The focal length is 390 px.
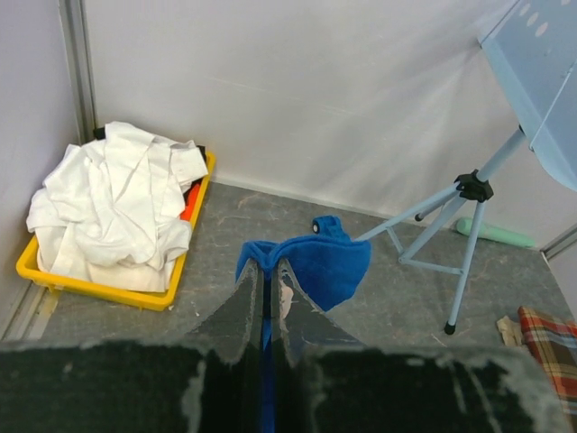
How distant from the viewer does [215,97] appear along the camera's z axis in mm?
761

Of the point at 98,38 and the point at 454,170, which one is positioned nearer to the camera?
the point at 98,38

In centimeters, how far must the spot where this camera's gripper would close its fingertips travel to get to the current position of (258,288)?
4.1

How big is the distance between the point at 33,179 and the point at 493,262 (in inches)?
39.90

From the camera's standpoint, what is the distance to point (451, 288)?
0.887 m

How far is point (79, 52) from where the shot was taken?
67.2 centimetres

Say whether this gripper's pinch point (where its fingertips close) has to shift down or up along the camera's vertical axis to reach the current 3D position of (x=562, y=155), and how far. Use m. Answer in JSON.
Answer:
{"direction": "up", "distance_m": 0.083}

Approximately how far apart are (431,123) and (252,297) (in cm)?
78.5

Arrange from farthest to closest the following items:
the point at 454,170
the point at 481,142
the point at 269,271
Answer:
the point at 454,170 → the point at 481,142 → the point at 269,271

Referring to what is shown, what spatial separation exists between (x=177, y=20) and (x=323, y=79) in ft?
0.907

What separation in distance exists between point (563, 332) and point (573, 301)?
0.834 feet

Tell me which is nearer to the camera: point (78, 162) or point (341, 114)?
point (78, 162)

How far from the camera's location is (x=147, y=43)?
67.9 cm

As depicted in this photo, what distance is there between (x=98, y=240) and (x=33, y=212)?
11.5 centimetres

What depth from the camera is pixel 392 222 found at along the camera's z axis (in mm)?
739

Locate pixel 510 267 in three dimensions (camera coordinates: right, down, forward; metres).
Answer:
(0.552, 0.127, 0.984)

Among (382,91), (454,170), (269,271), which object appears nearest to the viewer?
(269,271)

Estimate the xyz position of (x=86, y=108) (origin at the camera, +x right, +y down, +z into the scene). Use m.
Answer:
(-0.404, -0.215, 0.759)

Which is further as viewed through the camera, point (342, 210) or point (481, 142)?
point (342, 210)

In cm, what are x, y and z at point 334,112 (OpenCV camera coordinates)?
(9.0, -20.8, 78.3)

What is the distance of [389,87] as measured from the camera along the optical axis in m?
0.740

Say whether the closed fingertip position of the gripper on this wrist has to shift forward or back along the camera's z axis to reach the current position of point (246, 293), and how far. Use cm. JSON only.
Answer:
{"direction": "back", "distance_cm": 4.6}

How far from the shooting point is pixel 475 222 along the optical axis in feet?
2.238

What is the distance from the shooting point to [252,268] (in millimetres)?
129

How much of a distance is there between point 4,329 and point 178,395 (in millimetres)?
770

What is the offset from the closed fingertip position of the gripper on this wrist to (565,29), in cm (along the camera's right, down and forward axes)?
(34.2, -24.5, 33.0)

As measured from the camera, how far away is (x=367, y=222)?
0.951m
